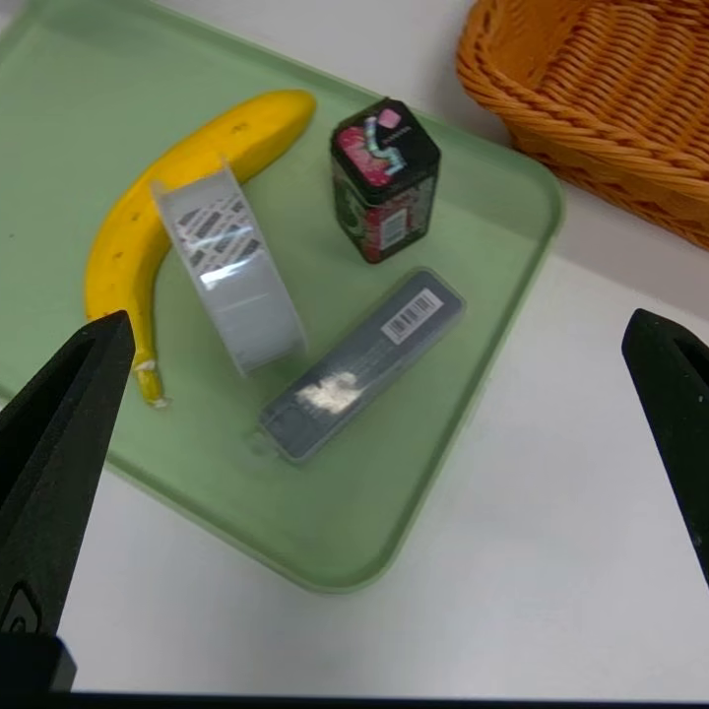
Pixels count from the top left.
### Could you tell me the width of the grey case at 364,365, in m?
~0.035 m

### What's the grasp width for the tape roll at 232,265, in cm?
~3.4 cm

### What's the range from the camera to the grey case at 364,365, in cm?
~33.8 cm

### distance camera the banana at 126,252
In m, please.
~0.342 m

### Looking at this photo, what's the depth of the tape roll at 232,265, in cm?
~27.1 cm

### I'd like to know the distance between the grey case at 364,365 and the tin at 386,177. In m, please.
~0.098 m

